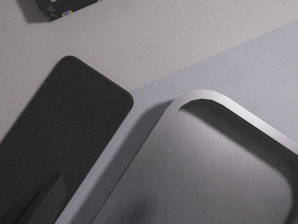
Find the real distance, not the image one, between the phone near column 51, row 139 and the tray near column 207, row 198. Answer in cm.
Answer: Approximately 13.4 centimeters.
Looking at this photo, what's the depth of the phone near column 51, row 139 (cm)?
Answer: It's 19.0 centimeters away.
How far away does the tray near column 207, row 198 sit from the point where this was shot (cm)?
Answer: Somewhere near 19.6 centimeters.
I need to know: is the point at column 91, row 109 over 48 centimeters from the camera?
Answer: no
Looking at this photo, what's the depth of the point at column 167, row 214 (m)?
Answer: The camera is 0.194 meters from the point at column 167, row 214.
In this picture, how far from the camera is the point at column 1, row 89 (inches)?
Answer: Roughly 7.9 inches.
